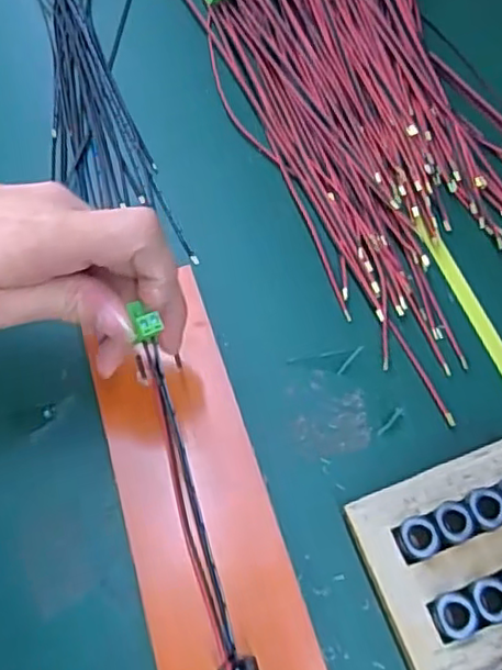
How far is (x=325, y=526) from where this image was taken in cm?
37.5

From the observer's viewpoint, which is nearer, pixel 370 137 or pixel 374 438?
pixel 374 438

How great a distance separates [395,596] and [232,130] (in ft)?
0.960

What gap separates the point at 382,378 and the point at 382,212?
0.104m

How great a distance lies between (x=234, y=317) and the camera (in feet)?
1.358

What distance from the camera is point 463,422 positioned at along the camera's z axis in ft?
1.283

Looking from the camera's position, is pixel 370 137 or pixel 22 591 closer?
pixel 22 591

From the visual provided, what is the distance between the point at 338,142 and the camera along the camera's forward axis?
449 mm

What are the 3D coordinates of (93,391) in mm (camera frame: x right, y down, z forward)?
(-89, 29, 392)

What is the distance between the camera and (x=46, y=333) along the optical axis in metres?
0.415

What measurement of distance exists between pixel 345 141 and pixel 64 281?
23.6 cm

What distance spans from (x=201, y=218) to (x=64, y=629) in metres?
0.235

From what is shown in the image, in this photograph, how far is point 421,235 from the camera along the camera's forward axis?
426mm

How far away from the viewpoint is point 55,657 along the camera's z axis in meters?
0.347

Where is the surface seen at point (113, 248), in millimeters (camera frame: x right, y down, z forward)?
(-57, -36, 276)

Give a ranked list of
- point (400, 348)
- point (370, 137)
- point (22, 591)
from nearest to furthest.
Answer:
point (22, 591) < point (400, 348) < point (370, 137)

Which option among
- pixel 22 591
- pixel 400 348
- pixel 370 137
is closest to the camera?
pixel 22 591

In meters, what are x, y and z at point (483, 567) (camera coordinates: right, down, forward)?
(0.103, 0.099, 0.349)

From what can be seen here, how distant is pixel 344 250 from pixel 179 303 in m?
0.132

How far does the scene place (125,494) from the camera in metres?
0.376

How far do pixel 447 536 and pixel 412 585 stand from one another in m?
0.027

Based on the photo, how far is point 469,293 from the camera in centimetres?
41.9
